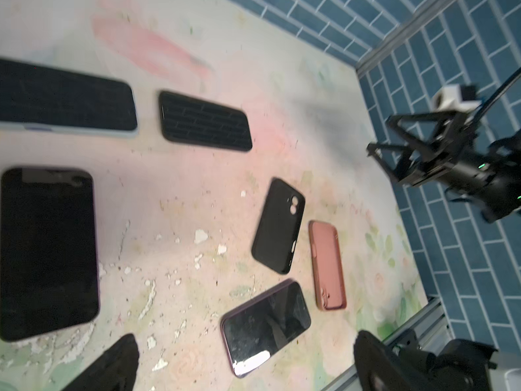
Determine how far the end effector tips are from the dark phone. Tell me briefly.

Around 8.7 inches, I'd say.

